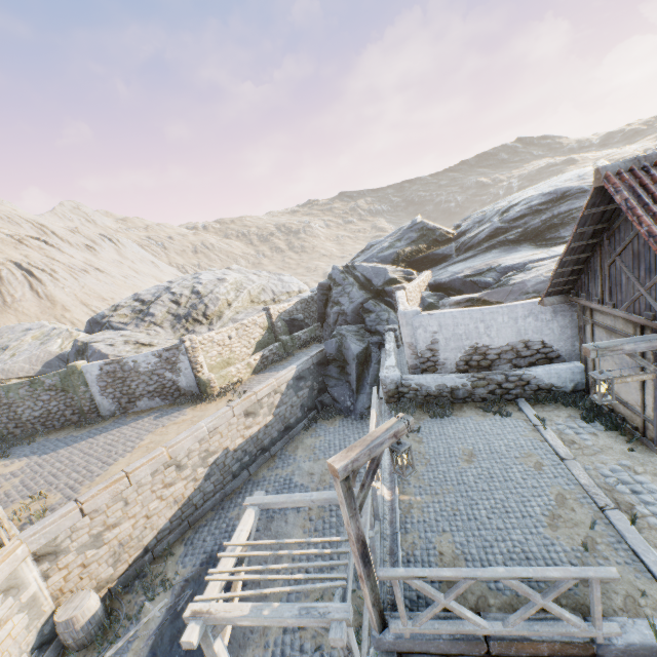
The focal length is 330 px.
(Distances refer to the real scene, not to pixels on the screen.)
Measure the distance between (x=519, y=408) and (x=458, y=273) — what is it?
11.4 metres

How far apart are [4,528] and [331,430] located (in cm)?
1238

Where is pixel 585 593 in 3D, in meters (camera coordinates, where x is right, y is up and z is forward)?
(3.85, -3.97, 4.91)

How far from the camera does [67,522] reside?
984cm

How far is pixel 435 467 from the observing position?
822cm

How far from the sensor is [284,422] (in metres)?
17.4

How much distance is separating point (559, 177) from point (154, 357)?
95.1 ft

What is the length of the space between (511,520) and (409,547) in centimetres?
205

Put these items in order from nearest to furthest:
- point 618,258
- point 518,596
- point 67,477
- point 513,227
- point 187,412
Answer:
1. point 518,596
2. point 618,258
3. point 67,477
4. point 187,412
5. point 513,227

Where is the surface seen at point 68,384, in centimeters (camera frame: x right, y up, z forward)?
(-1357, -292, 1712)

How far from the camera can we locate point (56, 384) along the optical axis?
1712 cm

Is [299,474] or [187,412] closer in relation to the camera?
[299,474]

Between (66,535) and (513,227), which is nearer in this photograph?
(66,535)

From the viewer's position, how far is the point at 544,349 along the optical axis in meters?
10.0

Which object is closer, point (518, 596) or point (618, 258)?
point (518, 596)

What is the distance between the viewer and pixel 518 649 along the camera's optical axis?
459 centimetres

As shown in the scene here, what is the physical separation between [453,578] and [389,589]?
5.75 ft

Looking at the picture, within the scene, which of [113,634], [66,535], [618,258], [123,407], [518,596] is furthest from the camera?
[123,407]

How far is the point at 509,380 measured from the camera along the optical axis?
10.1 meters

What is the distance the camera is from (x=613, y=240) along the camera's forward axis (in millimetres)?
6848

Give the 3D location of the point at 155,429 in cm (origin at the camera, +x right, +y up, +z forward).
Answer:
(-764, -447, 1452)

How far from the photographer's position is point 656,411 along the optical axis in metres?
6.84

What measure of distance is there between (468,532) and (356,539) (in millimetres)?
3016
